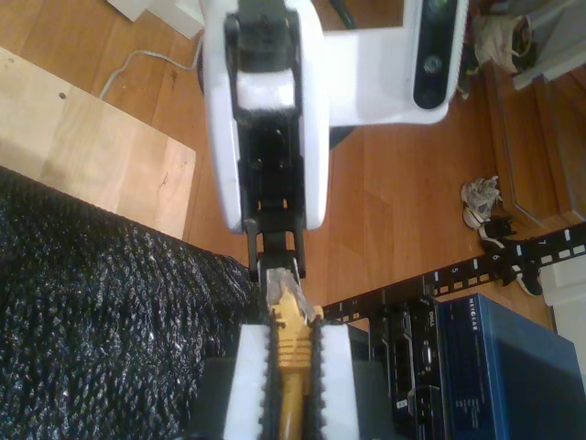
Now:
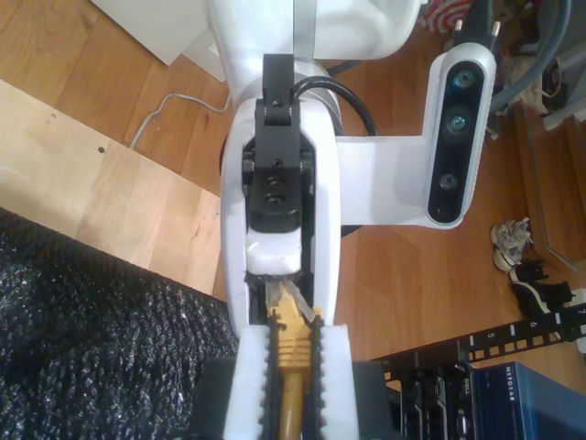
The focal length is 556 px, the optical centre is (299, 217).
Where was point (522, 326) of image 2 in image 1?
[484, 260]
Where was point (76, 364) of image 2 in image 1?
[43, 303]
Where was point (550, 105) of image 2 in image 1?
[520, 65]
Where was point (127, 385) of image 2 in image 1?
[96, 324]
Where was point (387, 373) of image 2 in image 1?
[356, 313]
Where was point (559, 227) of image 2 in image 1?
[528, 185]
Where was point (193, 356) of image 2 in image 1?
[163, 296]
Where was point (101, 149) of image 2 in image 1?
[62, 95]
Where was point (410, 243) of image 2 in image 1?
[382, 202]
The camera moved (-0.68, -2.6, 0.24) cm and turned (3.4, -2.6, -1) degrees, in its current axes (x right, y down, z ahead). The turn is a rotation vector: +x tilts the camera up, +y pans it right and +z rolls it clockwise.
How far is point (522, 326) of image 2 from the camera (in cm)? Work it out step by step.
In image 1: (484, 260)
Lens distortion: small
With the camera's turn undone = (484, 260) rotated by (-3.4, 2.6, 1) degrees = (513, 298)
Shift in y = 298 - 326 = -28 px
Pixels from centre = 298 - 217 = 81 px
Depth = (focal length * move down - pixels from centre * move ahead) / shift = (556 * (-2.6) - 81 * 0.24) / (-28) = (-1445.6 - 19.44) / (-28) = -1465.04 / (-28) = 52.3 cm
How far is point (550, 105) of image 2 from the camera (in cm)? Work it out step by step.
In image 1: (520, 65)
Lens distortion: small
With the camera's turn undone = (520, 65) rotated by (-3.4, 2.6, 1) degrees = (549, 101)
Shift in y = 101 - 105 = -4 px, too small to triangulate
Estimated depth: about 387.3 cm
